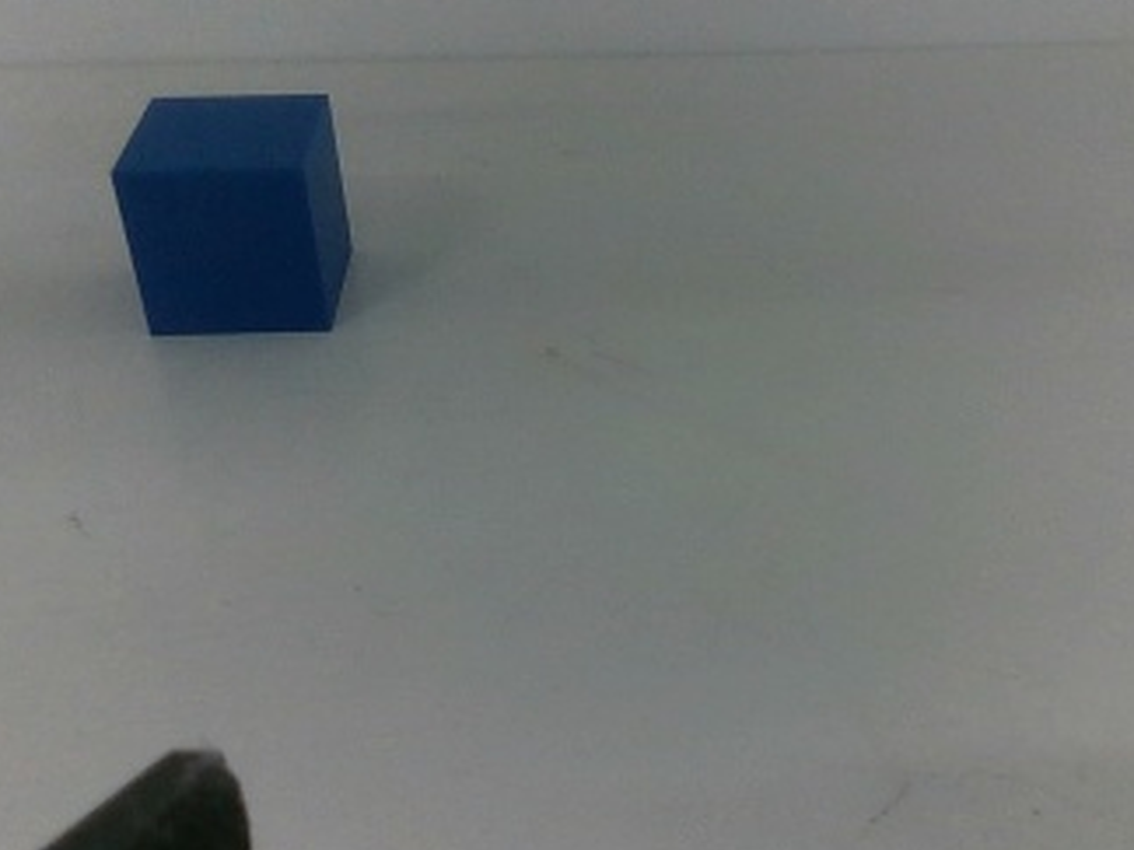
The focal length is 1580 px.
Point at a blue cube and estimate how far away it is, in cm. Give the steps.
Location: (225, 169)
Opposite edges: (229, 100), (236, 330)
Size in the image = √((236 - 229)² + (330 - 100)²) = 230 px
Physical size ≈ 6.6 cm
Depth = focal length · physical size / size in the image = 1580 · 6.6 / 230 = 45.3 cm
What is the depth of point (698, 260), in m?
0.495
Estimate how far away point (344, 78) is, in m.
0.614
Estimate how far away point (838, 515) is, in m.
0.388
